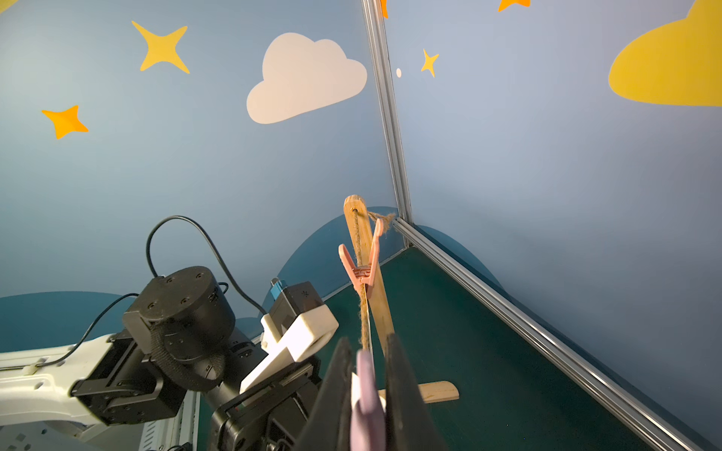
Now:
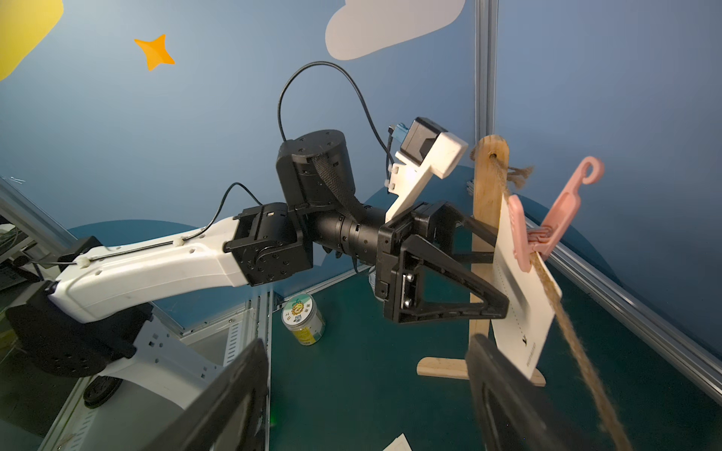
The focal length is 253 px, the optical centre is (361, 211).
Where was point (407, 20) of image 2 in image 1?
[319, 91]
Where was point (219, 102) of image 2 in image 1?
[138, 164]
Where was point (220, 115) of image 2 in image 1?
[139, 176]
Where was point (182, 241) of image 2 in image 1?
moved
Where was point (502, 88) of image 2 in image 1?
[405, 143]
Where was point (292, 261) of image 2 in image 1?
moved
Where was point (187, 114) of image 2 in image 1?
[101, 177]
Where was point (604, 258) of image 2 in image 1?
[495, 276]
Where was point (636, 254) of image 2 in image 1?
[513, 271]
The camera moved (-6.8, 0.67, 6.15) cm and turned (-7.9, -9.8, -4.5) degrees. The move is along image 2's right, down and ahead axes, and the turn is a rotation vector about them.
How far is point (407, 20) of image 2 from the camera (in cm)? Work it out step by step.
In image 1: (319, 91)
Lens distortion: small, but non-square pixels can throw off triangulation
Depth ≈ 50.4 cm
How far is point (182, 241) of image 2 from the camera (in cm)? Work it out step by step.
In image 1: it moved, so can't triangulate
Depth ≈ 26.5 cm
